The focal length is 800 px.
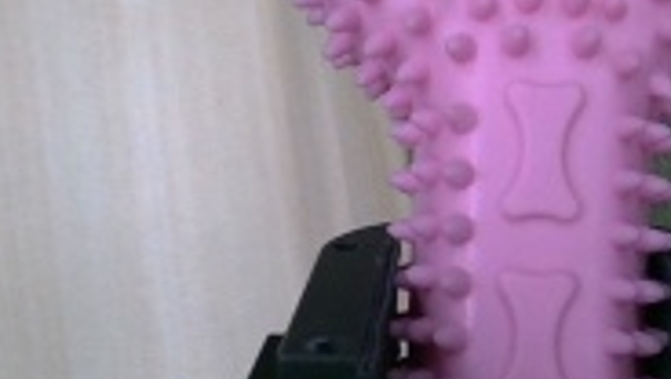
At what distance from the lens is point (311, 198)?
0.907ft

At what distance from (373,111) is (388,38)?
7.70 inches

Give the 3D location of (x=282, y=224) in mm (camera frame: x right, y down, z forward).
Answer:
(-17, 12, 277)

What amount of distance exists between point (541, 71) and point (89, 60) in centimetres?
24.6

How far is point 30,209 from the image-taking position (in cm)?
29.1

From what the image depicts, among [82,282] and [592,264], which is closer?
[592,264]

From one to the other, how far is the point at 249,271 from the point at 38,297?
2.90 inches

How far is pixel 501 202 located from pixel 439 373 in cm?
1.8

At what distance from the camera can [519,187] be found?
76mm

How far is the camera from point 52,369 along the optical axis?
28.1 cm

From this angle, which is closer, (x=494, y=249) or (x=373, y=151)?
(x=494, y=249)

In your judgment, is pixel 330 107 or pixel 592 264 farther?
pixel 330 107

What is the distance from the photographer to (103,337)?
0.280m

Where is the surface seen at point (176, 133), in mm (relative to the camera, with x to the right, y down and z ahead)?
(-54, -19, 288)

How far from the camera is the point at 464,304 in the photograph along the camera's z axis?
7.7 cm

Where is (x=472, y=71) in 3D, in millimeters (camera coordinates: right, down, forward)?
(14, -12, 80)

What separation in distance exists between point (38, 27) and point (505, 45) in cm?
25.8

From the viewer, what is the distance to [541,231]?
0.075m

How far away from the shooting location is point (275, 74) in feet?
0.937

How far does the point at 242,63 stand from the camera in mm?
288
